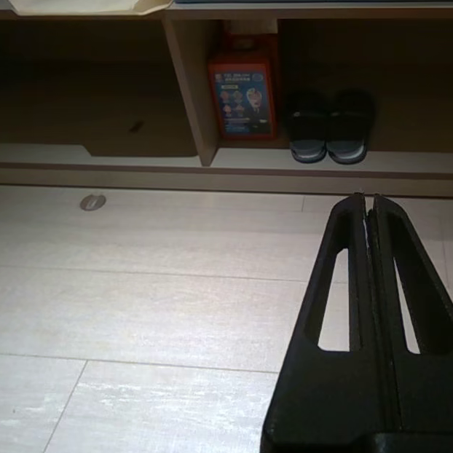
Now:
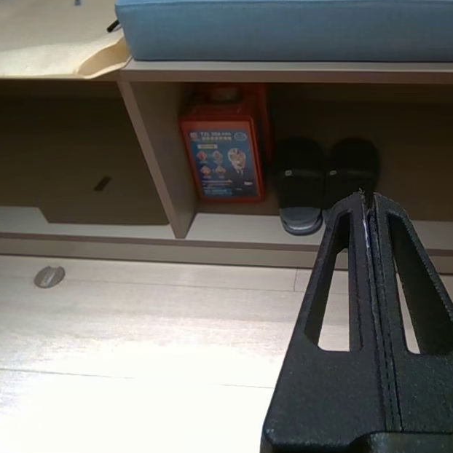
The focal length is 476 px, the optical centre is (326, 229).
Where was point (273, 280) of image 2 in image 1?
[284, 203]
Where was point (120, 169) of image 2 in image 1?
[151, 115]
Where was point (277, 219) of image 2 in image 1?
[288, 151]
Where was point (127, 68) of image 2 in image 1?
[170, 8]
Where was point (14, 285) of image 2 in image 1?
[63, 209]
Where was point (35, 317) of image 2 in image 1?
[83, 232]
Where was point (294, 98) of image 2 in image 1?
[301, 59]
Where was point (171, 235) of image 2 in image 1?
[198, 164]
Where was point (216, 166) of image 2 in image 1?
[236, 105]
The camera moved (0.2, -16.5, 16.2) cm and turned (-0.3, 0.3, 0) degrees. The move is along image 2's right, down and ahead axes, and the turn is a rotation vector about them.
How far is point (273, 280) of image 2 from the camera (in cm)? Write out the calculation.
Match in image 1: (284, 203)
Lens distortion: small
With the camera's turn undone = (284, 203) rotated by (0.3, -0.3, 0) degrees = (281, 200)
Disparity in y = 200 − 280 = -80 px
Pixels from centre = 200 − 229 = -29 px
Depth = (focal length × move down − pixels from centre × move ahead) / disparity = (476 × (-16.5) − (-29) × 16.2) / (-80) = (-7854 − (-469.8)) / (-80) = -7384.2 / (-80) = 92.3 cm
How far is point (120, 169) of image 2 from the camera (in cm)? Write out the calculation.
Match in image 1: (151, 115)
Lens distortion: small
With the camera's turn undone = (151, 115) rotated by (0.3, -0.3, 0) degrees = (148, 112)
Disparity in y = 112 − 169 = -57 px
Pixels from centre = 112 − 229 = -117 px
Depth = (focal length × move down − pixels from centre × move ahead) / disparity = (476 × (-16.5) − (-117) × 16.2) / (-57) = (-7854 − (-1895.4)) / (-57) = -5958.6 / (-57) = 104.5 cm
